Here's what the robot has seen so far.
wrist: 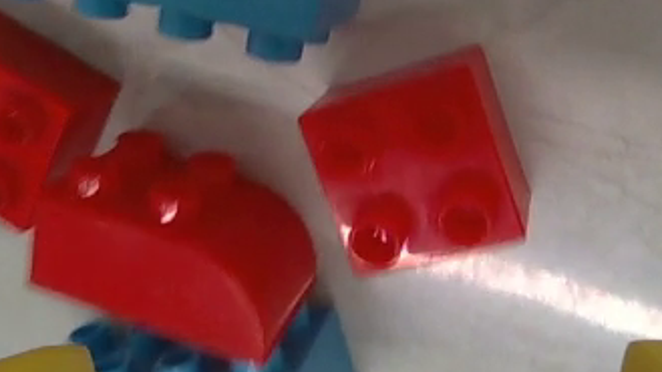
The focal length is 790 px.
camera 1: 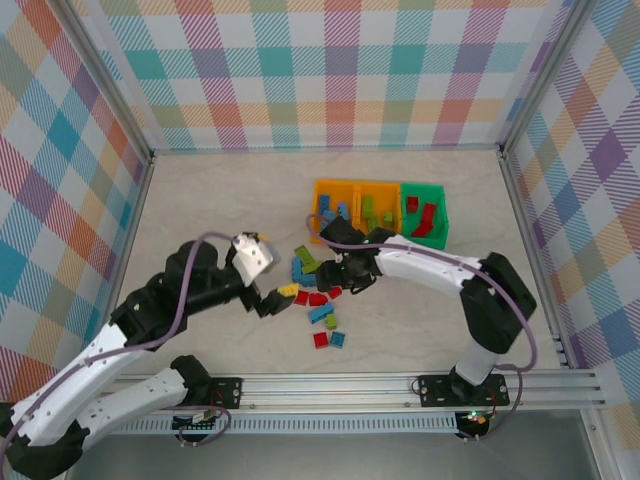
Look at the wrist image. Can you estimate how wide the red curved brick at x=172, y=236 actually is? 35 mm
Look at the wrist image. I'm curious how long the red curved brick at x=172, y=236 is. 53 mm
